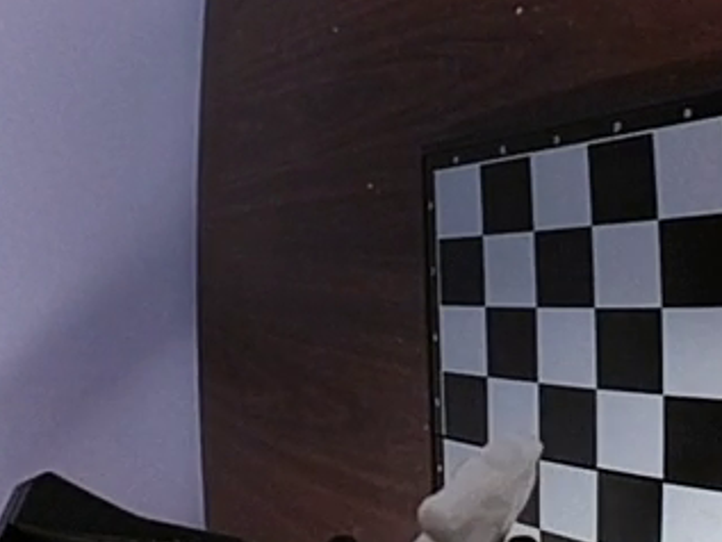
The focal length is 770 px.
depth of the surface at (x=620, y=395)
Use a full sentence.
The camera depth at the surface at (x=620, y=395) is 10.9 inches.
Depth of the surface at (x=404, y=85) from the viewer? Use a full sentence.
From the lens, the surface at (x=404, y=85) is about 16.3 inches away.
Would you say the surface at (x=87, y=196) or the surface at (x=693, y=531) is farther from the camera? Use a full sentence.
From the camera's viewpoint, the farther of the surface at (x=87, y=196) and the surface at (x=693, y=531) is the surface at (x=87, y=196).
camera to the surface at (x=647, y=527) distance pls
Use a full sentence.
The camera is separated from the surface at (x=647, y=527) by 10.5 inches.
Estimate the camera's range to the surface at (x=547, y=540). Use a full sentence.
Along the camera's viewing axis, the surface at (x=547, y=540) is 12.2 inches out.
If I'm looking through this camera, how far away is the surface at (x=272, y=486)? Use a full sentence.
From the lens, the surface at (x=272, y=486) is about 22.2 inches away.
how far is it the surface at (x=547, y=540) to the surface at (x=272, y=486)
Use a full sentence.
Going straight from the surface at (x=547, y=540) to the surface at (x=272, y=486) covers 11.6 inches.
